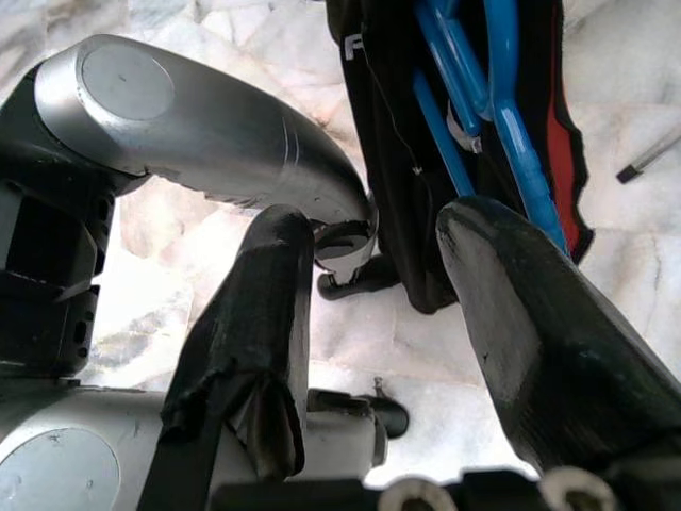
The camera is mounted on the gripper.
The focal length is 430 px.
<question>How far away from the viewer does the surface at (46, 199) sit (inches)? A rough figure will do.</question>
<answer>Depth: 9 in.</answer>
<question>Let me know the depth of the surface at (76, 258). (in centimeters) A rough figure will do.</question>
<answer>24 cm.</answer>
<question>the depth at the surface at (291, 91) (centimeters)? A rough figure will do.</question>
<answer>101 cm from the camera.</answer>
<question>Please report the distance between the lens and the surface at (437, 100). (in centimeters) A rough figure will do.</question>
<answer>I'd estimate 25 cm.</answer>
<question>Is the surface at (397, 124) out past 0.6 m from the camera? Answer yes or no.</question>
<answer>No</answer>
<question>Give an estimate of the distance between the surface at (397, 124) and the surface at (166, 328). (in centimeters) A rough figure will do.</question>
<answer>About 76 cm apart.</answer>
